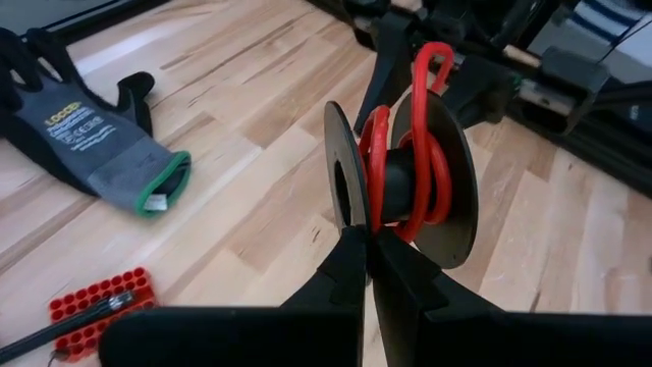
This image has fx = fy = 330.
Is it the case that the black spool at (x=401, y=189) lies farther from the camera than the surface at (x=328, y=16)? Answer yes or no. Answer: no
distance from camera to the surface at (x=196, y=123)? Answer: 36.4 centimetres
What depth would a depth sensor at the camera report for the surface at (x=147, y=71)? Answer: 36.7 centimetres
